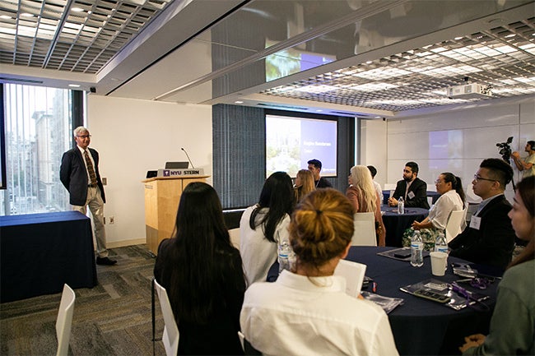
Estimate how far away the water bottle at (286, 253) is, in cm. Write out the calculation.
Endpoints: (284, 239), (287, 270)
Physical span ≈ 19.7 cm
Span in pixels = √((287 − 284)² + (270 − 239)²) = 31 px
Focal length ≈ 360 px
Distance = focal length × physical span / span in pixels = 360 × 19.7 / 31 = 228.8 cm
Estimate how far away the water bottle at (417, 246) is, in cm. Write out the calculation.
Endpoints: (417, 230), (416, 267)
Physical span ≈ 23.9 cm
Span in pixels = √((417 − 416)² + (267 − 230)²) = 37 px
Distance = focal length × physical span / span in pixels = 360 × 23.9 / 37 = 232.5 cm
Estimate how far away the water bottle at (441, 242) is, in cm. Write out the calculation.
Endpoints: (441, 232), (441, 252)
Physical span ≈ 12.5 cm
Span in pixels = 252 − 232 = 20 px
Distance = focal length × physical span / span in pixels = 360 × 12.5 / 20 = 225.0 cm
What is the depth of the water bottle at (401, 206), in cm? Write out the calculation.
Endpoints: (401, 196), (400, 214)
Physical span ≈ 23.4 cm
Span in pixels = √((401 − 400)² + (214 − 196)²) = 18 px
Distance = focal length × physical span / span in pixels = 360 × 23.4 / 18 = 468.0 cm
